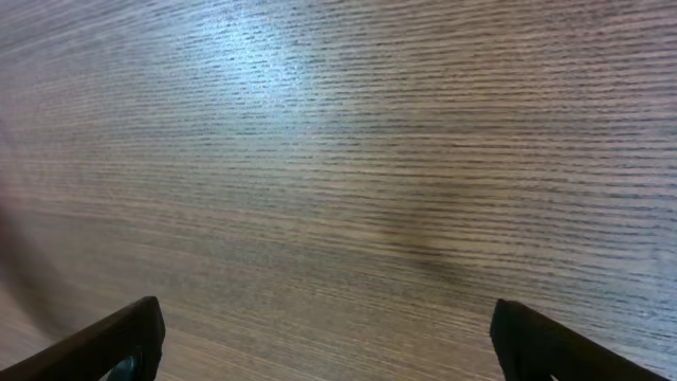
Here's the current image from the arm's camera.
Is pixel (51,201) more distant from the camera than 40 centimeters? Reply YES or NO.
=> NO
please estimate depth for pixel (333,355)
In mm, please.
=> That's 178 millimeters.
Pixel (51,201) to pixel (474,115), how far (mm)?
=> About 286 millimeters apart.
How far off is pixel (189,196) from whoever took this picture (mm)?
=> 183 millimeters or so.
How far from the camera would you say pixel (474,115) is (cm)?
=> I'd say 11.5 centimeters.
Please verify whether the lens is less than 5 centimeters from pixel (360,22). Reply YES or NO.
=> NO
